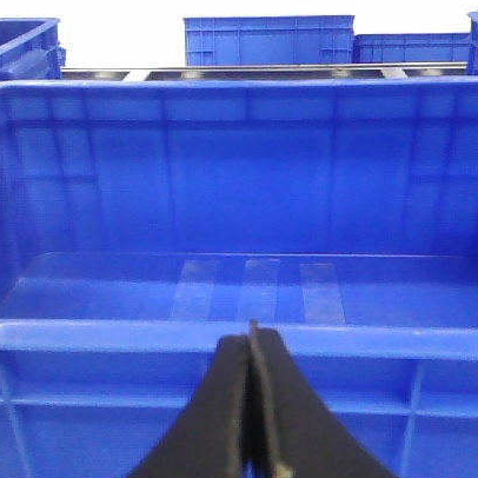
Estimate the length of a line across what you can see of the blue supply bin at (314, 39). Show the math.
True size ≈ 41.2 cm
Edge pixels: (186, 42), (352, 39)
Apparent size = √((352 − 186)² + (42 − 39)²) = 166 px
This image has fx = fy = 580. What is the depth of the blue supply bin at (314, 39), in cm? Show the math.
Distance = focal length × true size ÷ apparent size = 580 × 41.2 ÷ 166 = 144.0 cm
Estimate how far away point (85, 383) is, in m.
0.201
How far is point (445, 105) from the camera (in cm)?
45.6
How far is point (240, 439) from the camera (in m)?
0.079
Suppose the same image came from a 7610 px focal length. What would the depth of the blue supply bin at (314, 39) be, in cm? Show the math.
Distance = focal length × true size ÷ apparent size = 7610 × 41.2 ÷ 166 = 1888.7 cm
